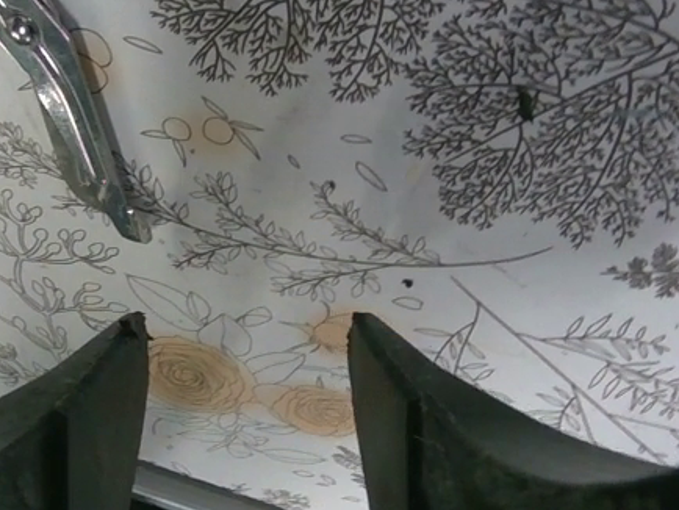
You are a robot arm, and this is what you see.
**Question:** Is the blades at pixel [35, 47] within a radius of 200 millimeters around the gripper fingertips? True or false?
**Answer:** true

